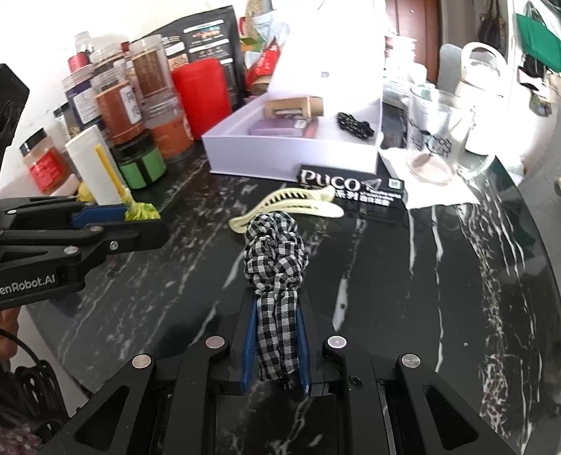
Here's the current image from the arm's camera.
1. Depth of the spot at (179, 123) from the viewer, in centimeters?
Approximately 35.1 cm.
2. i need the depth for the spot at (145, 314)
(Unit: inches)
Approximately 7.2 in.
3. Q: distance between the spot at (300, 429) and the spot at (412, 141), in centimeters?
Approximately 29.7 cm.
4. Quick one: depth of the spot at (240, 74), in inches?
Approximately 18.2 in.
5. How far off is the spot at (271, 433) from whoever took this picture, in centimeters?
Approximately 11.3 cm.
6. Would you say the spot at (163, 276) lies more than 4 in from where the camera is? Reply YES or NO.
YES.
